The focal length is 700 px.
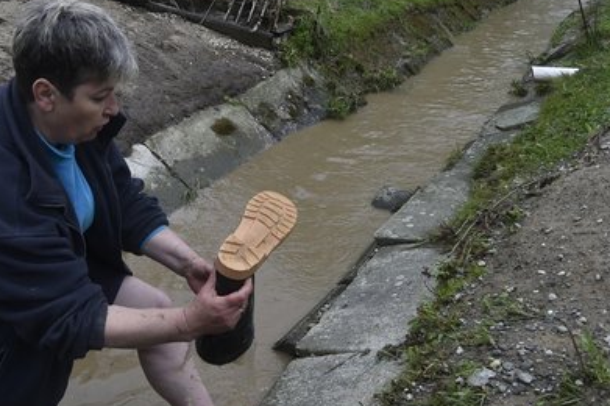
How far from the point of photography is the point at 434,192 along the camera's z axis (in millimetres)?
5056

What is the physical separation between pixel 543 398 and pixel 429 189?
278 cm

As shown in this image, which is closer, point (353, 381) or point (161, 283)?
point (353, 381)

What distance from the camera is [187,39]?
23.6 feet

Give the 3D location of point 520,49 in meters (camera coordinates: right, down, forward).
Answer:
(3.18, -2.34, 11.15)

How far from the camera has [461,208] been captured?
15.2 feet

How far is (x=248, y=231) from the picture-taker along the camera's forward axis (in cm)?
190

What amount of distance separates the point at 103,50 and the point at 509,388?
69.4 inches

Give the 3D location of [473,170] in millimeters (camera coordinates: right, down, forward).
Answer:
(1196, -241, 5367)

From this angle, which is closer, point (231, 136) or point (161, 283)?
point (161, 283)

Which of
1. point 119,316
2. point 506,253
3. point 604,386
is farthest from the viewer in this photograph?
point 506,253

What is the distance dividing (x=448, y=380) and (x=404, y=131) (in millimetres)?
4815

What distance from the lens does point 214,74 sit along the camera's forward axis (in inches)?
266

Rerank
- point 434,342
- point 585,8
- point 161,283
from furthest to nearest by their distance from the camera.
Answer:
1. point 585,8
2. point 161,283
3. point 434,342

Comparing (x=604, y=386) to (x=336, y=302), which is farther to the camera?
(x=336, y=302)

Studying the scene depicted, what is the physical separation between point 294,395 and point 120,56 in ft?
5.81

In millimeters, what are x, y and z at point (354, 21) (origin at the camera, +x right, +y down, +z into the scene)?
(598, -2356, 9188)

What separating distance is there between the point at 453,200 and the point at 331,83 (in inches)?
133

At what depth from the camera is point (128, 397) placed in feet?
10.7

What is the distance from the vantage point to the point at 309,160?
6.35m

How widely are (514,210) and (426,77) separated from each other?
5612 millimetres

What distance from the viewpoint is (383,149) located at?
6706mm

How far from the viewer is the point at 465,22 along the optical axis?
41.0ft
